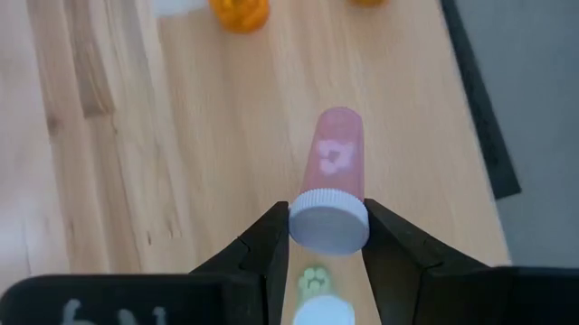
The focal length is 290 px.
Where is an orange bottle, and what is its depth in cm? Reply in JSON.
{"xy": [242, 14], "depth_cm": 18.9}
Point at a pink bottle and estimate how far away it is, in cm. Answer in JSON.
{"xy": [328, 213], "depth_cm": 8.8}
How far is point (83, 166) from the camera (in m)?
0.338
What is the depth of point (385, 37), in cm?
19.9
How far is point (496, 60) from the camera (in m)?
1.156
